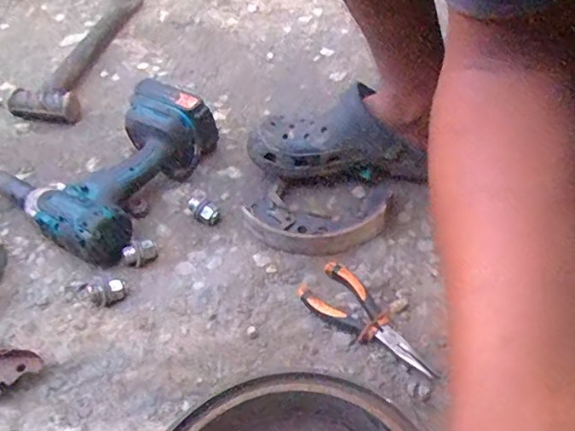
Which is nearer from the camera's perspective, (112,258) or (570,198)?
(570,198)

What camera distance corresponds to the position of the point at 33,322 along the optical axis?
1.802ft

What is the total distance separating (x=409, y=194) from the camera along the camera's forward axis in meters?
0.607

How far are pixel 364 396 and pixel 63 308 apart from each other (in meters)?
0.336

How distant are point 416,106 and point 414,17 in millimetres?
98

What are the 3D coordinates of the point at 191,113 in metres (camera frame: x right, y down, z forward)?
(-0.117, -0.125, 0.644)

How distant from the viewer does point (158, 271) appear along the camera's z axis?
0.581 metres

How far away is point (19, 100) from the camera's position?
2.463 ft

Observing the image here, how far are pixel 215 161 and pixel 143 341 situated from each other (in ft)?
0.843

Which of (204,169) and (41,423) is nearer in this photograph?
(41,423)

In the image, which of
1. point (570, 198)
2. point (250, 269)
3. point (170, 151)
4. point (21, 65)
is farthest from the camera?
point (21, 65)

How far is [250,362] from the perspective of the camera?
503mm

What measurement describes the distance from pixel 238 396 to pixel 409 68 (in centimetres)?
36.8

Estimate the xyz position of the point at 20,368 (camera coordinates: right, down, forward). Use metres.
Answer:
(-0.246, 0.141, 0.495)

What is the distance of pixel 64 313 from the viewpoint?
55.6 centimetres

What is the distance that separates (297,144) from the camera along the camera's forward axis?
2.000ft

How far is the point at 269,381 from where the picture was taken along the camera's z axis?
16.29 inches

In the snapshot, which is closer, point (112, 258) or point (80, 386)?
point (80, 386)

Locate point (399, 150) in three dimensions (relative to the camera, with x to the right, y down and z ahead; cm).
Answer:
(13.1, -7.6, 59.5)

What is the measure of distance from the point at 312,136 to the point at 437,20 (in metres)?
0.185

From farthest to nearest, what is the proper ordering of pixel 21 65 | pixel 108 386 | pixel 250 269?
1. pixel 21 65
2. pixel 250 269
3. pixel 108 386

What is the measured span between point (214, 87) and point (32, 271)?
1.189ft

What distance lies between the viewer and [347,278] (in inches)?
21.12
